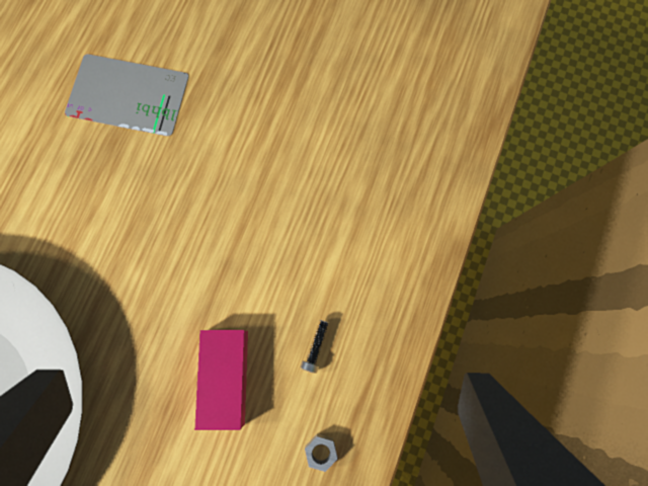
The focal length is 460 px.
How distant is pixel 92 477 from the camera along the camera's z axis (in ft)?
1.01

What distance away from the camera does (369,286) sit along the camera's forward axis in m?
0.33

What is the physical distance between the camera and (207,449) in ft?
1.02

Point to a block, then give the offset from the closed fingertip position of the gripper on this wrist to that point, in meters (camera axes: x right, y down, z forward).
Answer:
[222, 380], offset (-0.054, 0.057, 0.199)

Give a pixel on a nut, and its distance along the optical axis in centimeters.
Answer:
[319, 463], 30.2 centimeters

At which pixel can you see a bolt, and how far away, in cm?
(315, 349), 31.4 cm

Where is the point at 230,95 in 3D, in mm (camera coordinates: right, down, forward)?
(-73, -115, 359)

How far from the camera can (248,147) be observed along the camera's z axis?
351mm

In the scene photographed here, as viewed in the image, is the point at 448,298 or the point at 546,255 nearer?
the point at 448,298

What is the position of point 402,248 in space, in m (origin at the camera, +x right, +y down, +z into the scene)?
(0.057, 0.004, 0.336)

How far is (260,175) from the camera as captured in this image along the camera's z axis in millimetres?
347

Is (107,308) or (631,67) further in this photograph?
(631,67)

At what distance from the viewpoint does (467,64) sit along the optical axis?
364mm

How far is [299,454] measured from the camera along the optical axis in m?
0.31

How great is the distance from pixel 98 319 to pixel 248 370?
11.3cm

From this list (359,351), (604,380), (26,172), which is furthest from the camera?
(604,380)

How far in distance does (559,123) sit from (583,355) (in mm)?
766

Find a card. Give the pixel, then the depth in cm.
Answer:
(127,94), 35.9 cm

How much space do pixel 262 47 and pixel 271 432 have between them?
29.1cm

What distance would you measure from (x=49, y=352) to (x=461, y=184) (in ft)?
1.02

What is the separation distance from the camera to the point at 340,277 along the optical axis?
13.08 inches
